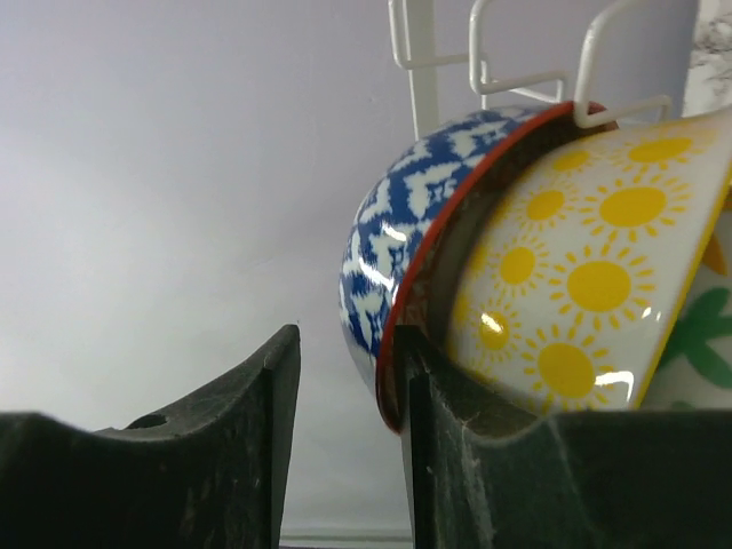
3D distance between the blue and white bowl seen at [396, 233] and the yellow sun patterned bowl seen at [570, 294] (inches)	2
